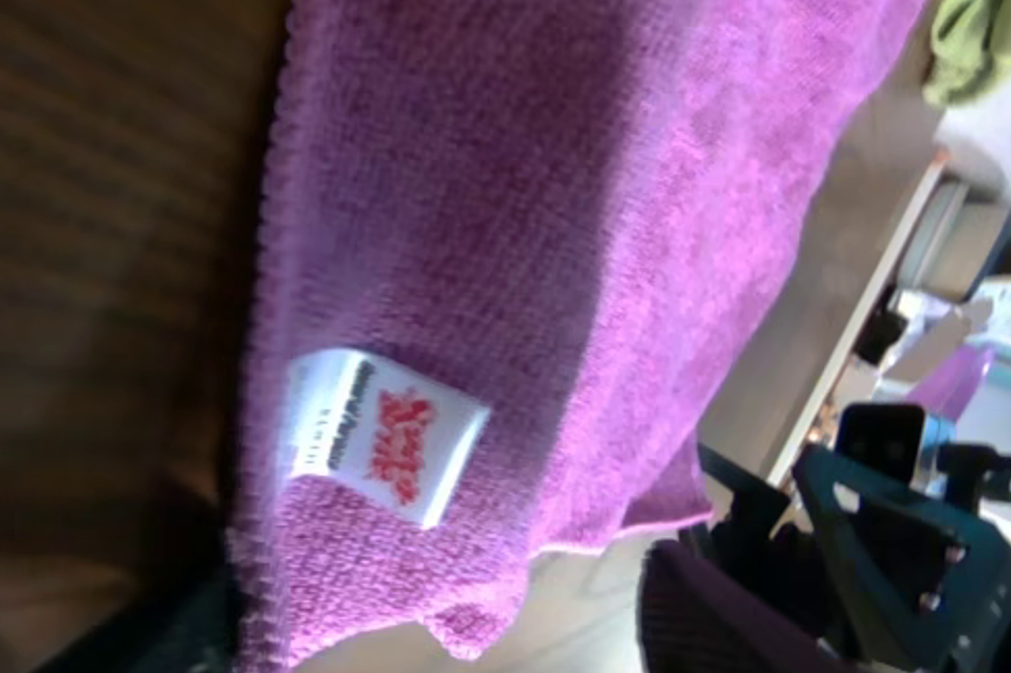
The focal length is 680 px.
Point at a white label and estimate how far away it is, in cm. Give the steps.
Pixel: (378, 428)
Opposite edges: (352, 487), (399, 365)
Span in pixels = sqrt((399 - 352)**2 + (487 - 365)**2) = 131 px
Actual span ~ 1.9 cm
Distance = focal length * actual span / span in pixels = 680 * 1.9 / 131 = 9.9 cm
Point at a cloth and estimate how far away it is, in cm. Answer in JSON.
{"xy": [559, 119], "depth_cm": 9.8}
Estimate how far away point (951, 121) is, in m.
0.92
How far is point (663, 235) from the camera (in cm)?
16.5
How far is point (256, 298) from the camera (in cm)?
8.2
